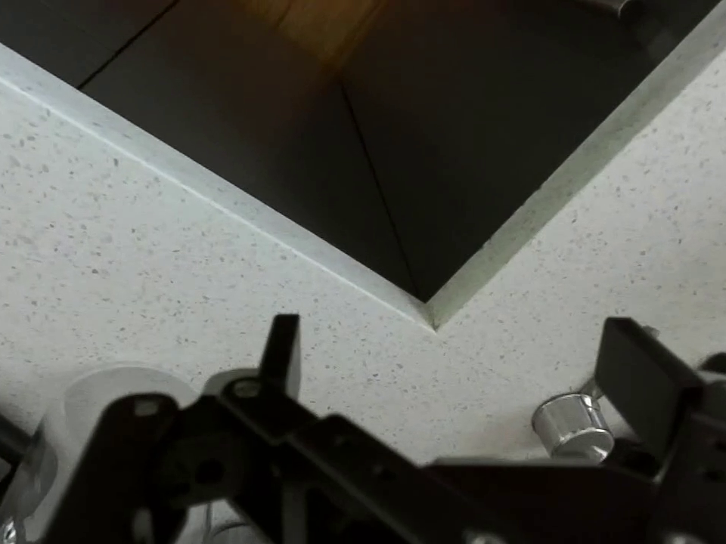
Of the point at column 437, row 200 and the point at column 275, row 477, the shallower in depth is the point at column 275, row 477.
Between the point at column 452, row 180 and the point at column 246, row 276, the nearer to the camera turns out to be the point at column 246, row 276.
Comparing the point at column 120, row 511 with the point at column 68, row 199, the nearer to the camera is the point at column 120, row 511.
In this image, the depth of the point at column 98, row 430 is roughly 9.8 cm.
